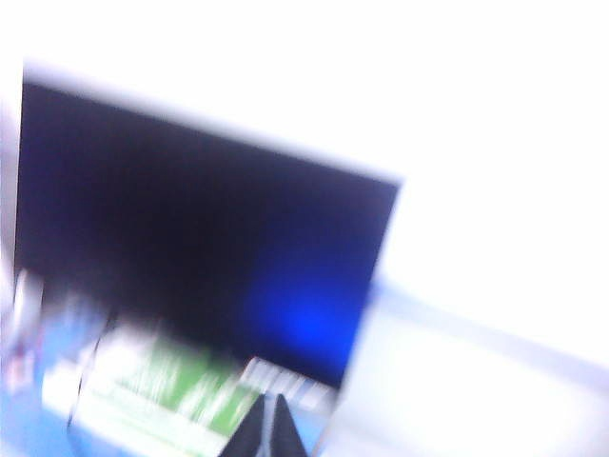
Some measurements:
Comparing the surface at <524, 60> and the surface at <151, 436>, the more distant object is the surface at <151, 436>.
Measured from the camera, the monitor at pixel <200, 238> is 56 centimetres away.
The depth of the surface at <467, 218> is 54 centimetres.
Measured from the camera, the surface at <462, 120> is 49 centimetres away.
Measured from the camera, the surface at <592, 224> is 49 centimetres away.
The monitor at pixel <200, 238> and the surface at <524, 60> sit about 42 centimetres from each other.
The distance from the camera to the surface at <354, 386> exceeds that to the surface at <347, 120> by 14 centimetres.
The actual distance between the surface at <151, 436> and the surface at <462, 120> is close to 55 centimetres.
